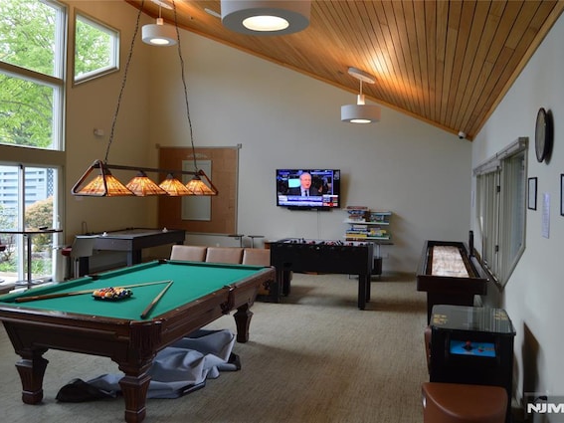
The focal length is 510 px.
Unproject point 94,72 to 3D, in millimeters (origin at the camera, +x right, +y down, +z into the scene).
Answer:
(-3371, -2510, 9100)

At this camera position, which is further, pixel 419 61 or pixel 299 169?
pixel 299 169

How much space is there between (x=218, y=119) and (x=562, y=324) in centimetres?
874

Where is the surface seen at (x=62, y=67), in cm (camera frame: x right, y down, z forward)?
(-363, -238, 832)

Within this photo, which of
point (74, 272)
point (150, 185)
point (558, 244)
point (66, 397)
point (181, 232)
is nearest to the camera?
point (558, 244)

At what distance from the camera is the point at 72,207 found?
8625 mm

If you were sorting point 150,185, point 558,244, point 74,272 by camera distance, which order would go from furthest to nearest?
1. point 74,272
2. point 150,185
3. point 558,244

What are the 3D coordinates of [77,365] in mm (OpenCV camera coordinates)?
(-1789, 1346, 4403)

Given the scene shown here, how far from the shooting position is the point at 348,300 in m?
7.34

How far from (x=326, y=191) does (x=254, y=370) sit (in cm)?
583

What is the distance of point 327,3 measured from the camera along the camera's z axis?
4.34 m

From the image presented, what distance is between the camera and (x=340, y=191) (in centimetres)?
990

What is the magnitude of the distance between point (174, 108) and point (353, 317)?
21.5 ft

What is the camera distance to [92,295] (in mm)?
3771

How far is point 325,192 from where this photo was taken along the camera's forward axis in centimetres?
984

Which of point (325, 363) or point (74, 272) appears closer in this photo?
point (325, 363)

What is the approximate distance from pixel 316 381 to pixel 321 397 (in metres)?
0.32

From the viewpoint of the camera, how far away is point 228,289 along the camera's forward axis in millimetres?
4018

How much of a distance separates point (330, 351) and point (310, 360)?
34 cm

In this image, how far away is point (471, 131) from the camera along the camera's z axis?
28.3ft

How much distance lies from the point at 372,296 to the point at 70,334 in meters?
5.20

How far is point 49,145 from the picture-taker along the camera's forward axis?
8252 mm

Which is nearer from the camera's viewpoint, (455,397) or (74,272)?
(455,397)
